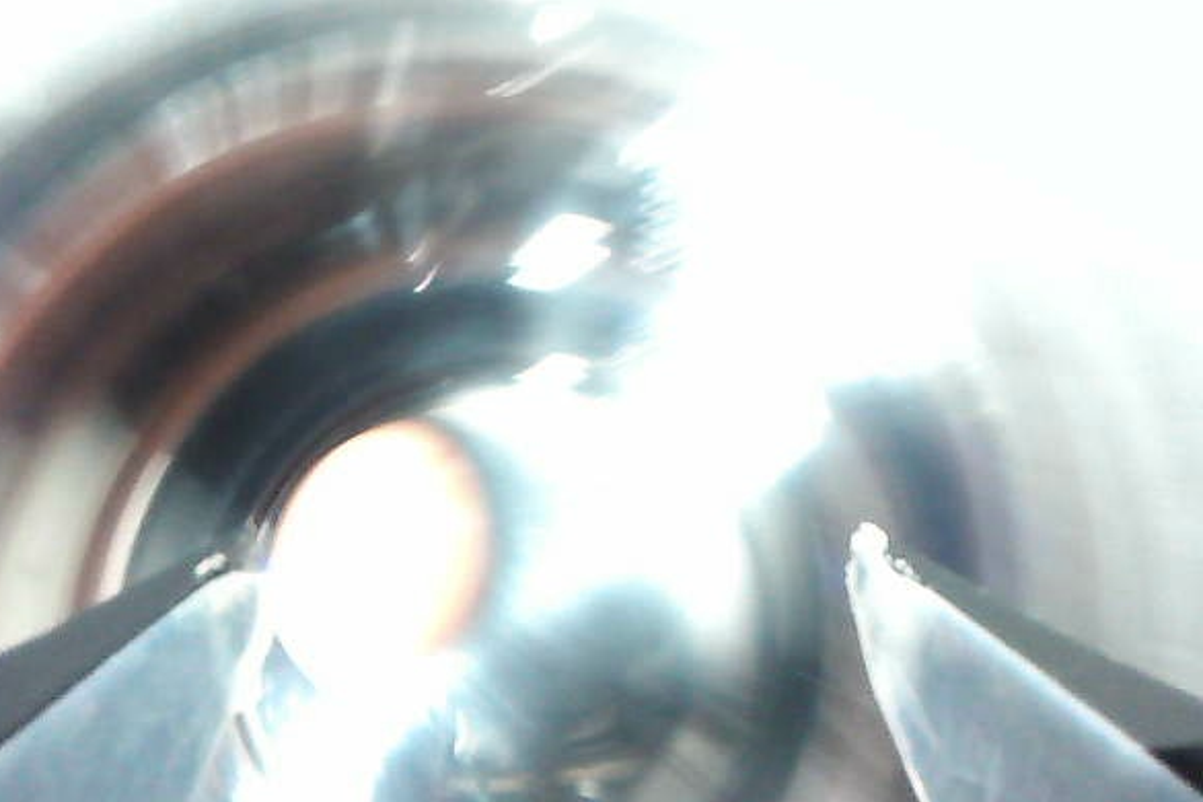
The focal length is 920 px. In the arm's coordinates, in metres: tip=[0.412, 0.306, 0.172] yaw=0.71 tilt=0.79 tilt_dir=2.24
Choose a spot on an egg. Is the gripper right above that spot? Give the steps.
Egg: at (383, 564)
Spot straight below the gripper: (537, 659)
Gap right in the image ≈ -0.044 m
Gap up in the image ≈ 0.024 m
Image right, in the arm's axes = (cos(yaw), sin(yaw)) = (cos(0.71), sin(0.71)) = (0.758, 0.652)
Image up, in the arm's axes = (-sin(yaw), cos(yaw)) = (-0.652, 0.758)
Move = gap right × image right + gap up × image up = -0.044 × (0.758, 0.652) + 0.024 × (-0.652, 0.758) = (-0.049, -0.010) m
Goal = tip + move = (0.412, 0.306) + (-0.049, -0.010) = (0.363, 0.296) m
Length of the move = √((-0.049)² + (-0.010)²) = 0.050 m
Lined up (within 0.02 m)? 0.050 ≥ 0.02, so no
